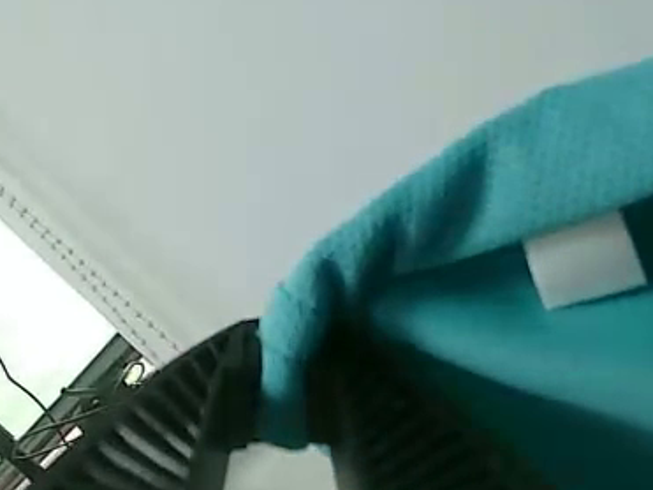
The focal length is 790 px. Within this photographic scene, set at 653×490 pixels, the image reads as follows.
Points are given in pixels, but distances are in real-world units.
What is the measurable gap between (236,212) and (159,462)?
550 millimetres

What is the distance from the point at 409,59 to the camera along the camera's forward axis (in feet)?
1.864

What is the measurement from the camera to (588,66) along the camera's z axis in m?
0.536

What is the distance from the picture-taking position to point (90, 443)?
0.101 meters

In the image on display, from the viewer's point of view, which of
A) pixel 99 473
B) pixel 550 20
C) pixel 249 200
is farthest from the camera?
pixel 249 200

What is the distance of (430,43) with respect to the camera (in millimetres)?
561

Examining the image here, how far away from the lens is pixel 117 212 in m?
0.673

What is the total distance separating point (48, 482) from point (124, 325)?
620mm

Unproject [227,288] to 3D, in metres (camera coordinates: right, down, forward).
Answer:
(-0.082, 0.036, 0.666)

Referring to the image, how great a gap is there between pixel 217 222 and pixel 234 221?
0.016 metres

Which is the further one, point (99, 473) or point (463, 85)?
point (463, 85)

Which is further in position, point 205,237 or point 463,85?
point 205,237

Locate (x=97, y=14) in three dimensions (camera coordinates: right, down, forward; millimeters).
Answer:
(-182, -182, 624)

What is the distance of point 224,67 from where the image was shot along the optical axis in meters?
0.609

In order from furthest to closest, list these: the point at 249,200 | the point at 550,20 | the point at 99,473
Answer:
the point at 249,200, the point at 550,20, the point at 99,473

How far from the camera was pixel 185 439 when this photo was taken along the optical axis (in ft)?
0.337

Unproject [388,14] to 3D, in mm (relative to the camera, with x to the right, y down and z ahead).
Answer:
(44, -165, 563)

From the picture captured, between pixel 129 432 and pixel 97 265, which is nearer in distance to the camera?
pixel 129 432

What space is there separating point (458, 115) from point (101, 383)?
0.502 m

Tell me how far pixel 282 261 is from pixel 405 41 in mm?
201

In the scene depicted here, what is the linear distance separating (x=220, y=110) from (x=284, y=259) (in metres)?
0.130

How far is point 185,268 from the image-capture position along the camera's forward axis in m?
0.672

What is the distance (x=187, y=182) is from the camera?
25.45 inches
